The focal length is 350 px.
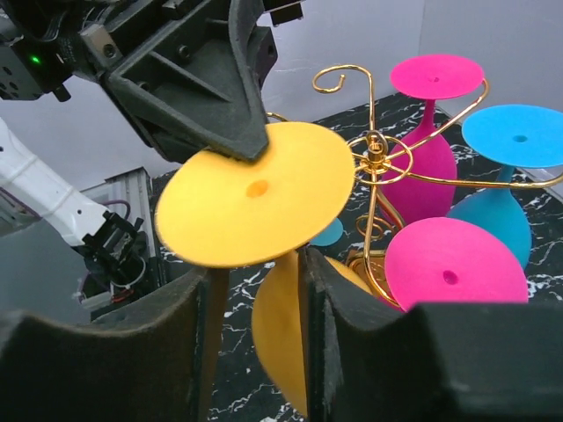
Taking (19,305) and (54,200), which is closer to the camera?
(54,200)

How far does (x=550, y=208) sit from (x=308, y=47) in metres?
0.568

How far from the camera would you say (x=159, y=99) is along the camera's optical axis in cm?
16.3

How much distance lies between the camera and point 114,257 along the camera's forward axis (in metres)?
0.530

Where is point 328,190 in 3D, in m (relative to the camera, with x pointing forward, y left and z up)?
(0.112, -0.015, 0.008)

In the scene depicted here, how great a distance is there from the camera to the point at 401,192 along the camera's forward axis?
36.8 cm

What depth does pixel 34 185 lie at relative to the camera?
45.8 cm

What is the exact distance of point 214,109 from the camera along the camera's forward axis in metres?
0.153

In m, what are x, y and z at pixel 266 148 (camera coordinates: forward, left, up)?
(0.139, 0.006, 0.027)

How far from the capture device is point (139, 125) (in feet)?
0.595

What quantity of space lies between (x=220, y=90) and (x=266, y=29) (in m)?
0.073

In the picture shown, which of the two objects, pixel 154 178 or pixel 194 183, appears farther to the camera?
pixel 154 178

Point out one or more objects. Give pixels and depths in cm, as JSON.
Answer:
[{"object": "small green light", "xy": [33, 59], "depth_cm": 23.6}]

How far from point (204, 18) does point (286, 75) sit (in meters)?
0.652

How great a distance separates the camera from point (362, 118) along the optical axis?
0.844m

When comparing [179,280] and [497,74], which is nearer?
[179,280]

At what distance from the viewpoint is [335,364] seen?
7.2cm

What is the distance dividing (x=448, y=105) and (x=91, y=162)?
2.755ft
